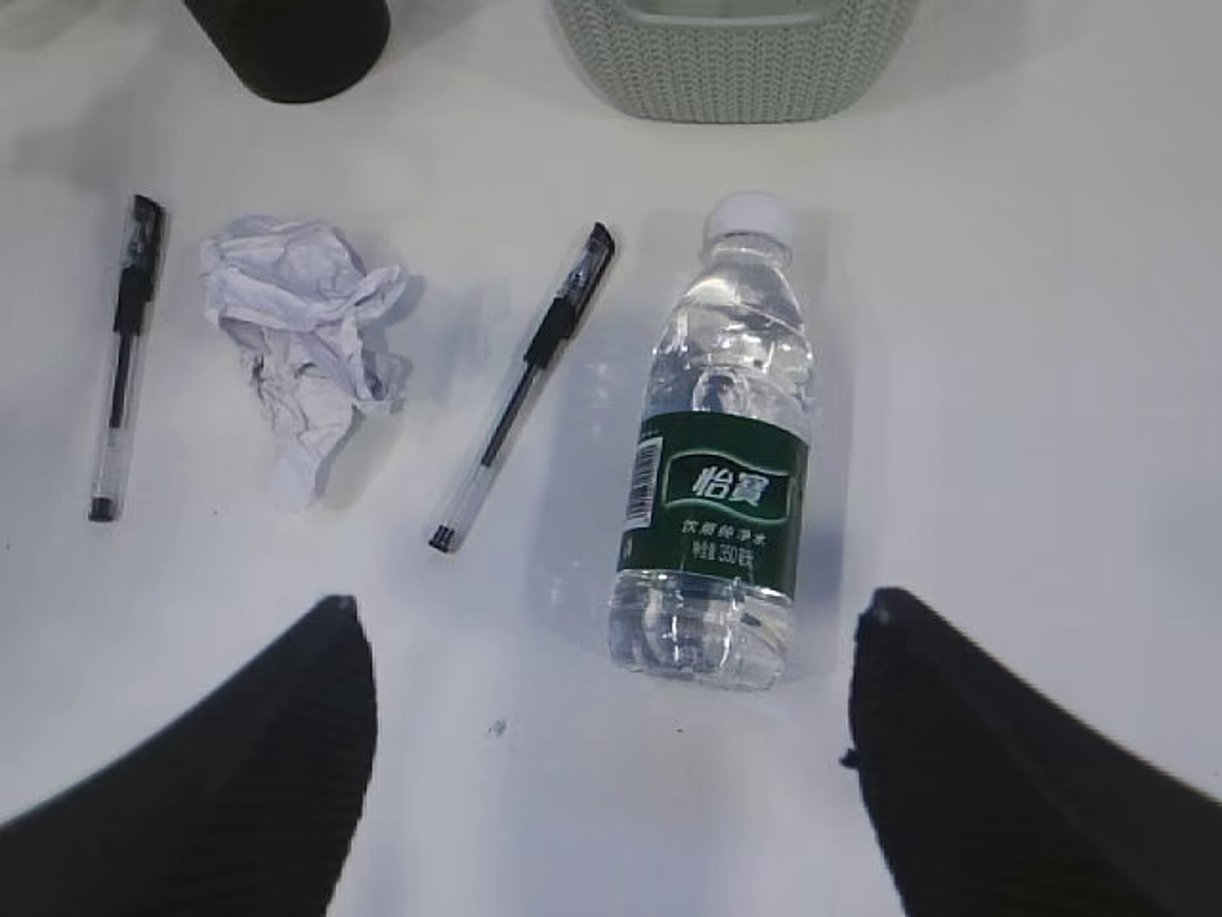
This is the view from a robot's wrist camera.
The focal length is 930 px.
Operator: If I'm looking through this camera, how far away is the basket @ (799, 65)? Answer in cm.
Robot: 35.5 centimetres.
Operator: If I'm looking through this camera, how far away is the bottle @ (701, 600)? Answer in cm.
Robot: 28.9 centimetres.
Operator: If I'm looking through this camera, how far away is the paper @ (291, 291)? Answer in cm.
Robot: 35.9 centimetres.
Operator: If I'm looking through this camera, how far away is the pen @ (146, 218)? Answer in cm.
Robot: 42.4 centimetres.
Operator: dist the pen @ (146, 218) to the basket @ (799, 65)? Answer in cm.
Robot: My estimate is 29.1 centimetres.
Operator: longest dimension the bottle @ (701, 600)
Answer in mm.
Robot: Roughly 177 millimetres.
